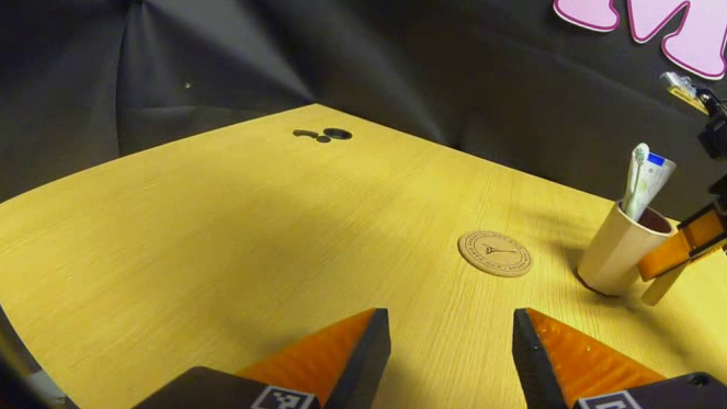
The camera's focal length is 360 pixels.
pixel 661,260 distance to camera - 26.2 centimetres
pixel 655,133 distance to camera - 46.2 centimetres
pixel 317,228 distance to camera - 37.1 centimetres
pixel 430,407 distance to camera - 20.6 centimetres
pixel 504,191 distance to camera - 56.1 centimetres
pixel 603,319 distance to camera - 28.9 centimetres
